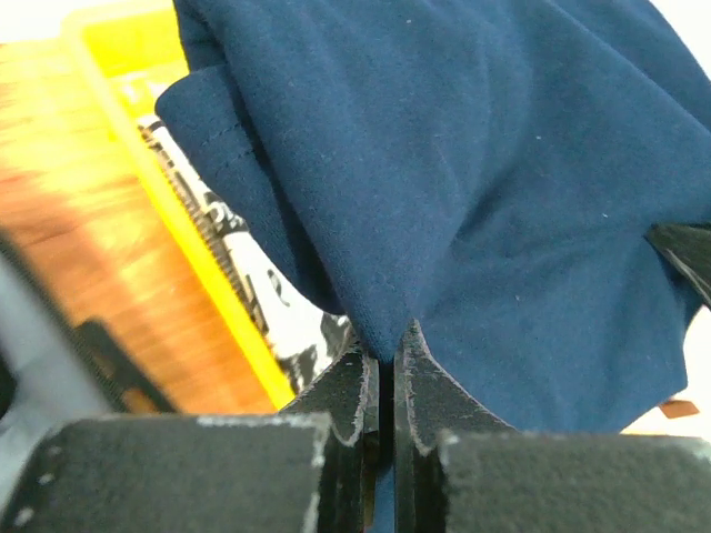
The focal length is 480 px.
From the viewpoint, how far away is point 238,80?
0.129 metres

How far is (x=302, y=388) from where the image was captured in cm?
32.9

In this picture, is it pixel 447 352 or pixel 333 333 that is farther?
pixel 333 333

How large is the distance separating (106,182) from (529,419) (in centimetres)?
32.4

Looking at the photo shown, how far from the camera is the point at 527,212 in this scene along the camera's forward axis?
0.171 metres

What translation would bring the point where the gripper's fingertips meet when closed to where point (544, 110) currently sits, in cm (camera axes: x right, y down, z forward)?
(6.0, -7.7, 2.6)

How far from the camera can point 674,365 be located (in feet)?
0.654

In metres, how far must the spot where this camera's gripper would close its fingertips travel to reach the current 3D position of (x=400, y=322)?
0.028

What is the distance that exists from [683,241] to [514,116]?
0.091 m

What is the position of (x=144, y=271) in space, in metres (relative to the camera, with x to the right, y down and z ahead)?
(-0.148, 0.004, 0.351)

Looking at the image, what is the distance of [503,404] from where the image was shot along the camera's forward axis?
0.160 meters

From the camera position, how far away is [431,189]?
0.143m

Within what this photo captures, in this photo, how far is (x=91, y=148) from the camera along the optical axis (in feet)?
1.163

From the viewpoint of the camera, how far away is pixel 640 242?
195mm

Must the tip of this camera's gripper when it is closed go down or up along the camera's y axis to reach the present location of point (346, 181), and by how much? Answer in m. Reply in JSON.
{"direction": "up", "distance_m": 0.041}

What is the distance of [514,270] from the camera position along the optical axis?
172mm

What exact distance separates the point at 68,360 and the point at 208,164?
0.152 meters

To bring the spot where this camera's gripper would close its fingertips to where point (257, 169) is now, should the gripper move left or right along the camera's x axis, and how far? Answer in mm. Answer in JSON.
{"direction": "left", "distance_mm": 37}

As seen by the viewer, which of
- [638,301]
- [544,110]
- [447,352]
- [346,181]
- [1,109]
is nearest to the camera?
[346,181]

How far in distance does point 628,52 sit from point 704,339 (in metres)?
0.317

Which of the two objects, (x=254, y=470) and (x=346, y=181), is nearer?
(x=254, y=470)

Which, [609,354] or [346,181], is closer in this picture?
[346,181]

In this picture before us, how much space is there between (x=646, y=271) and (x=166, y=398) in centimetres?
25.7

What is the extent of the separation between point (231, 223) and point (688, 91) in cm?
26.7

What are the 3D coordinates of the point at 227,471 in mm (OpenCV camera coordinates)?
(-9, 14, 33)

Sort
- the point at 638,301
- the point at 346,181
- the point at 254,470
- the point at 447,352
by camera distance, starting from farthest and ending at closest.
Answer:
1. the point at 638,301
2. the point at 447,352
3. the point at 346,181
4. the point at 254,470

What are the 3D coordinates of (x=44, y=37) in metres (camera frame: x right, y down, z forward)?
(-0.221, -0.164, 0.359)
